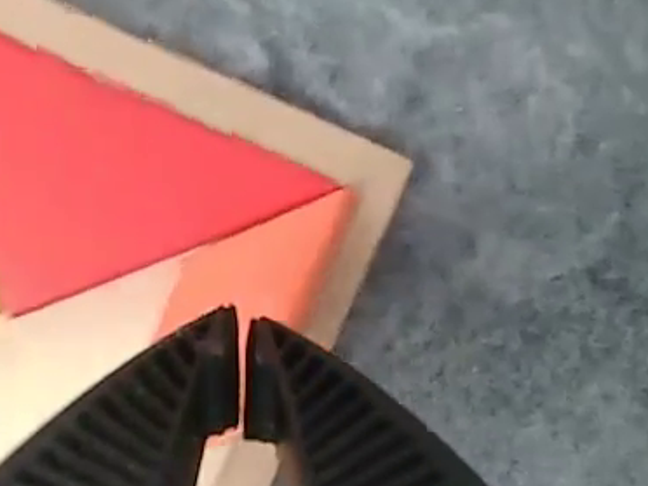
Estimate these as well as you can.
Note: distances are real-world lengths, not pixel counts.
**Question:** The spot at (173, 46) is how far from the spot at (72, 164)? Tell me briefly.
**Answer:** Around 33 mm.

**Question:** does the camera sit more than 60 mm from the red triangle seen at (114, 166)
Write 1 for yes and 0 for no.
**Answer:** 1

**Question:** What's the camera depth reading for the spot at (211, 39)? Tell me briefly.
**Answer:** Approximately 162 mm.

